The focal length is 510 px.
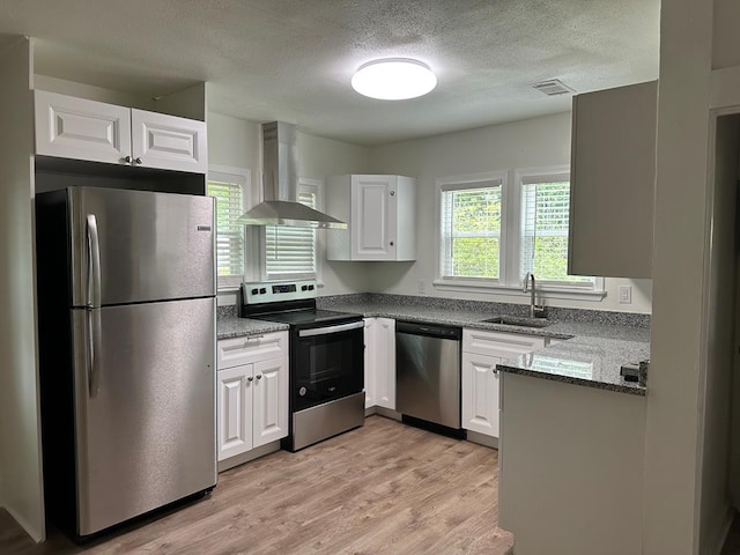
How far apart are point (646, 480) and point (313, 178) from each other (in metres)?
3.43

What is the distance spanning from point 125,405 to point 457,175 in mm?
3060

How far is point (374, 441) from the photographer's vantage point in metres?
3.80

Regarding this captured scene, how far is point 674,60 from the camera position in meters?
1.74

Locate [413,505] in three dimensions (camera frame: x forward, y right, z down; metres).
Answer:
(2.85, 0.24, 1.28)

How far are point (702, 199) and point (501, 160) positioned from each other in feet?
7.99

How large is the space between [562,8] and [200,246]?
6.76ft

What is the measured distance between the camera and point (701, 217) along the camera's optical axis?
5.61ft

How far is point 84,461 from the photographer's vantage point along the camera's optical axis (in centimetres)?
240

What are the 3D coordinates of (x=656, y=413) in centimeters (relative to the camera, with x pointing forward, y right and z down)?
(182, 103, 49)

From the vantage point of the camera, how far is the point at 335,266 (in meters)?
4.69

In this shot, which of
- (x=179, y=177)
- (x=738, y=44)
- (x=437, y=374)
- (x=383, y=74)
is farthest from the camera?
(x=437, y=374)

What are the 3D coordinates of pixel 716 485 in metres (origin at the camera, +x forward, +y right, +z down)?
(2.22, 1.51, 0.91)

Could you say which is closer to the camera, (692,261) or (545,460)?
(692,261)

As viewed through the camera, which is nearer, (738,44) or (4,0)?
(738,44)

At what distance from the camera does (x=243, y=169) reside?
3.89 metres

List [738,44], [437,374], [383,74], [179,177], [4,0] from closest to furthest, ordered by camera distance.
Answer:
[738,44]
[4,0]
[383,74]
[179,177]
[437,374]

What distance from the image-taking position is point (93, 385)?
2393mm

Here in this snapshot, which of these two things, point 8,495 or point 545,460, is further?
point 8,495

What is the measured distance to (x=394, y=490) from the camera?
3023mm

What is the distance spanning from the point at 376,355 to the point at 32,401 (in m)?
2.39

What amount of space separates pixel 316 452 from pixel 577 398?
2.12m

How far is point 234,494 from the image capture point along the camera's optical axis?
2980 mm
